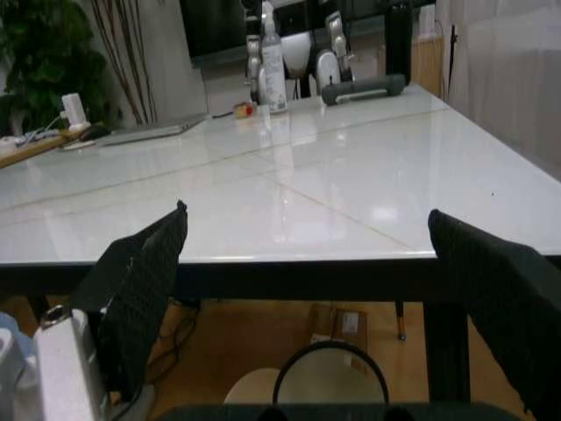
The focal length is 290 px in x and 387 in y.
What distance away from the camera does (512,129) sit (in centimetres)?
126.7

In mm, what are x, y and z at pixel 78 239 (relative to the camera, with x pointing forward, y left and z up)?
(362, 258, -28)

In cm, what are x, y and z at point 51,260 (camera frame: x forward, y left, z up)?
(32.9, 26.7, -4.4)

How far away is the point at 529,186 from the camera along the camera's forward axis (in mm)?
269

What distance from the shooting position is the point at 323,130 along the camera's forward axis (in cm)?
57.2

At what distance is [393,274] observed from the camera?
233mm

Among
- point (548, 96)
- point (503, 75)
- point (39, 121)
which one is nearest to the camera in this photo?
point (548, 96)

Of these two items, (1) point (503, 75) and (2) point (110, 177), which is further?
(1) point (503, 75)

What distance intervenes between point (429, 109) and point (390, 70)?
0.944 ft

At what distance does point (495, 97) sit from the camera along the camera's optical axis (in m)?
1.381

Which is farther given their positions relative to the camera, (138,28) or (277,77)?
(138,28)

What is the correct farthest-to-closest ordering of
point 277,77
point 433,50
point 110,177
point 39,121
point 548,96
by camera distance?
point 39,121, point 433,50, point 548,96, point 277,77, point 110,177

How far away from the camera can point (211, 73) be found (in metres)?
2.610

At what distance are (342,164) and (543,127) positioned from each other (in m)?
1.179

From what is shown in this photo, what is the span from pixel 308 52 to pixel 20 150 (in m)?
1.463

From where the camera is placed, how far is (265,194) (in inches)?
14.60

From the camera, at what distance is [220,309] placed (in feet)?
4.859

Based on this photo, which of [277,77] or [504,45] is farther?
[504,45]

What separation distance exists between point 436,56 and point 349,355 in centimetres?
191.0

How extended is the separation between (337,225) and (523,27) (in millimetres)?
1437

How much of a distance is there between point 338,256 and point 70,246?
0.330 m

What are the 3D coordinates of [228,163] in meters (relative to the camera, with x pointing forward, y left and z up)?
(0.503, 0.089, 0.062)

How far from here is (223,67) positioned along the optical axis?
8.425ft
